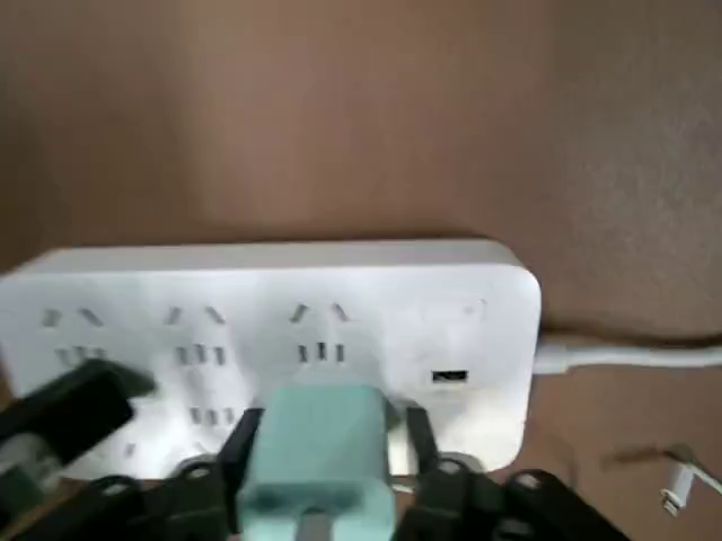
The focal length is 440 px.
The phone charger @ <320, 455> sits 4 centimetres from the gripper's fingertips.
